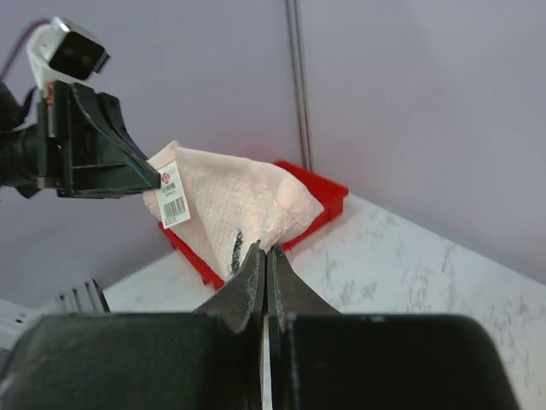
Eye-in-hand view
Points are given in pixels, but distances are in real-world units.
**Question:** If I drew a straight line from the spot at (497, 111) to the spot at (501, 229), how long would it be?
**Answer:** 25 centimeters

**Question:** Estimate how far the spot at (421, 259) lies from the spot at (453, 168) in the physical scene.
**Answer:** 21 centimeters

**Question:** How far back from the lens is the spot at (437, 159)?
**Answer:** 73 centimeters

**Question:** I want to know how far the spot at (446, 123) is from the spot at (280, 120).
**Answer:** 48 centimeters

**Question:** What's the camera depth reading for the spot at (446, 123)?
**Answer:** 68 centimeters

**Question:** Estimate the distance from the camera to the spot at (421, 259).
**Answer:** 74 centimeters

